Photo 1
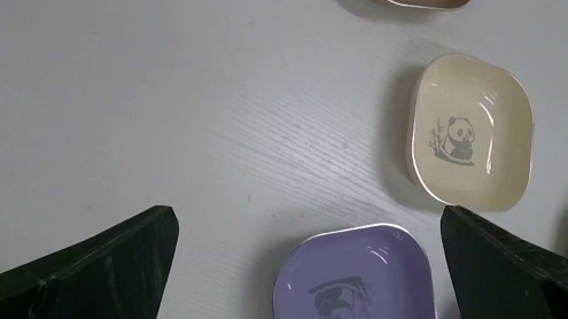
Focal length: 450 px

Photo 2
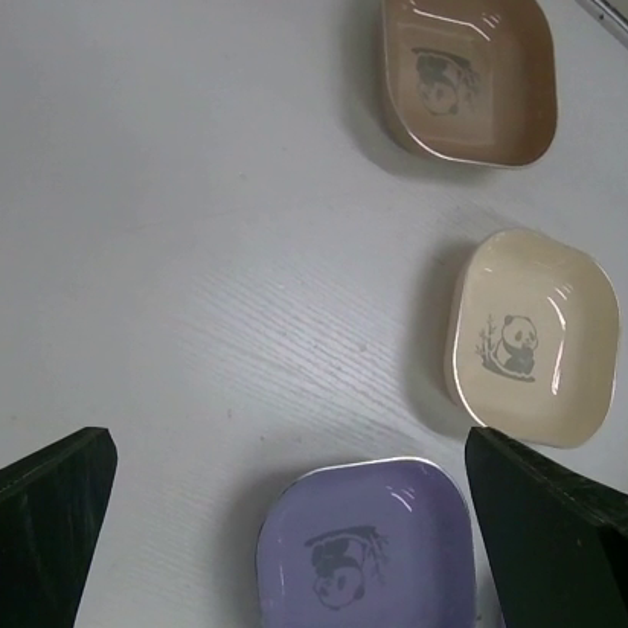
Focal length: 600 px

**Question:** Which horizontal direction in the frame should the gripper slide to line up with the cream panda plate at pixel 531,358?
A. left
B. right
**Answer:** B

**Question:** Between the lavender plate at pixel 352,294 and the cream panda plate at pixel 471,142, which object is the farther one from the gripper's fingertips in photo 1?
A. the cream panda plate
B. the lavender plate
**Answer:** A

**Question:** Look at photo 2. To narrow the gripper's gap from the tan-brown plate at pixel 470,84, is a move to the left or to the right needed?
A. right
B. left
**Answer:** A

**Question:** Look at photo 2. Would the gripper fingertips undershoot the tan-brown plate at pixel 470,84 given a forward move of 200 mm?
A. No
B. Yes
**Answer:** B

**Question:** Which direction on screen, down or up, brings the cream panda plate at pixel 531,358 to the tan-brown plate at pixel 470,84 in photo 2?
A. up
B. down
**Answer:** A

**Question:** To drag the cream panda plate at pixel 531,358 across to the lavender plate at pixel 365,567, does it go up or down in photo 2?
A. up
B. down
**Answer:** B

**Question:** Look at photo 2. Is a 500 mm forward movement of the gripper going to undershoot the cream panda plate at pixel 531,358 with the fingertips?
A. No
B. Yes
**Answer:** A

